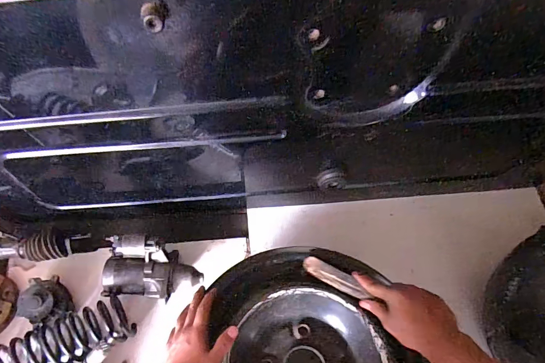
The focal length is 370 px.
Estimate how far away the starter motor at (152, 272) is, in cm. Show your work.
Edge pixels: (103, 268), (203, 275)
Actual size ≈ 20.3 cm
Size in pixels = √((203 − 103)² + (275 − 268)²) = 100 px
Distance from the camera = focal length × actual size / size in pixels = 370 × 20.3 / 100 = 75.1 cm
